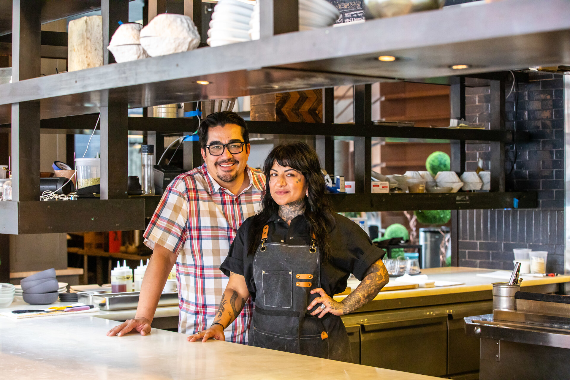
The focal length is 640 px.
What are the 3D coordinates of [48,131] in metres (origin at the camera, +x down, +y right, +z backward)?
(-0.35, -1.40, -3.77)

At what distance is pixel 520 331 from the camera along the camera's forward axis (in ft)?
10.6

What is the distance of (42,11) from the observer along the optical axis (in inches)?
89.5

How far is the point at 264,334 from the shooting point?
264 cm

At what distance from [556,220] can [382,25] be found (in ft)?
15.7

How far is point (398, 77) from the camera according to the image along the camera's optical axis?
1521 mm

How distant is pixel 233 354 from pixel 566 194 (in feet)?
13.5

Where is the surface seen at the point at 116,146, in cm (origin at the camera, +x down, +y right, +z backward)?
(-15, -60, -225)

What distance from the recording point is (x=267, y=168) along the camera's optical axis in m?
2.74

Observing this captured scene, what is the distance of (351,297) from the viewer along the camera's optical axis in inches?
103

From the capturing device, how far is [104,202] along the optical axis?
2.20m

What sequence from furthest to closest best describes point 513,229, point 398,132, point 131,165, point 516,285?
point 131,165
point 513,229
point 398,132
point 516,285

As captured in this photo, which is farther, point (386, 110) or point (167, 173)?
point (386, 110)

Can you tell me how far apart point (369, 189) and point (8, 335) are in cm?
267

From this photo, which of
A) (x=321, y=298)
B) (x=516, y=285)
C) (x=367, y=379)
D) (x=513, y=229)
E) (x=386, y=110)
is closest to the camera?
(x=367, y=379)

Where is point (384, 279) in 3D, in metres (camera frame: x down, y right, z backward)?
(0.38, 0.43, -2.72)

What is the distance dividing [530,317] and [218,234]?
1724 mm

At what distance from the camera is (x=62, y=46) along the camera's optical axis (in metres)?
3.59

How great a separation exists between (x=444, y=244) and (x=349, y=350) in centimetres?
577

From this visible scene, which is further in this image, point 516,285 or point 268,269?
point 516,285

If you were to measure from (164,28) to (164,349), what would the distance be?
1.20 m

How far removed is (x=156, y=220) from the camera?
2.78 meters

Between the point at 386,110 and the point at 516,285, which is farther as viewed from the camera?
the point at 386,110
